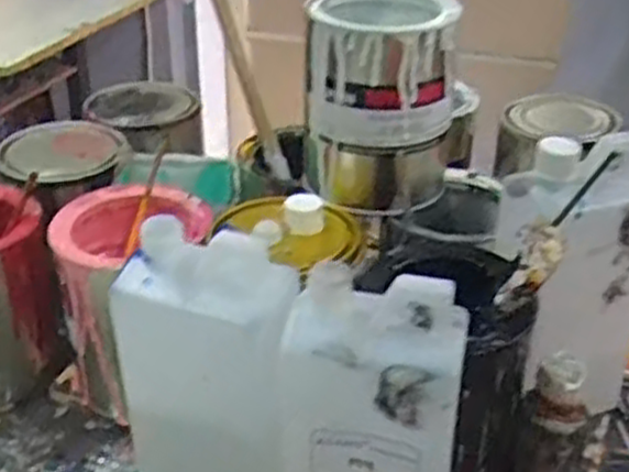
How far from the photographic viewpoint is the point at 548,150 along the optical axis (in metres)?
0.533

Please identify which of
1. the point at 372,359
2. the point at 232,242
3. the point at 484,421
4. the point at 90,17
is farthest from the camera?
the point at 90,17

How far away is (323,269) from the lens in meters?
0.447

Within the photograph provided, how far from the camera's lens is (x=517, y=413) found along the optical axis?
548 mm

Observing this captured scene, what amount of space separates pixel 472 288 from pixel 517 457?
11.3cm

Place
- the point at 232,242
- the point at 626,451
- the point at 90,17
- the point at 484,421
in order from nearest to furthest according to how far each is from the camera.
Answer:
the point at 232,242 → the point at 484,421 → the point at 626,451 → the point at 90,17

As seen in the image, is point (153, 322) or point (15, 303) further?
point (15, 303)

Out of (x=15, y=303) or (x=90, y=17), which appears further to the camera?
(x=90, y=17)

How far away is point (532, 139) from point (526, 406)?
27.8 centimetres

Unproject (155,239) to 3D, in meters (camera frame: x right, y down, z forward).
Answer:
(-0.089, 0.002, 0.486)

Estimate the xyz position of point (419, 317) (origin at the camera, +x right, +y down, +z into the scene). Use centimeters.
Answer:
(5.6, 4.3, 45.6)

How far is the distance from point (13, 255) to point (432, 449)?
34.2cm

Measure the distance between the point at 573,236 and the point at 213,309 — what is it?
0.783ft

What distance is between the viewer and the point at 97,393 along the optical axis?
647 mm

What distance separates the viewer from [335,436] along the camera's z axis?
46.8 centimetres

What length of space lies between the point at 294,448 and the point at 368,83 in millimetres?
242

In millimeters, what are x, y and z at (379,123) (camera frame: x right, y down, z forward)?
(45, -76, 584)

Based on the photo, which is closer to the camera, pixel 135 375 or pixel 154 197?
pixel 135 375

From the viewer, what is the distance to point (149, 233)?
0.485 metres

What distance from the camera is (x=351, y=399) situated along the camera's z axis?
1.474ft

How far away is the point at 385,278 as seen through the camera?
1.897ft

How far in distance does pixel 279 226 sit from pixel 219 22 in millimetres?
1760

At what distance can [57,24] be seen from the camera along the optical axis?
1.799m
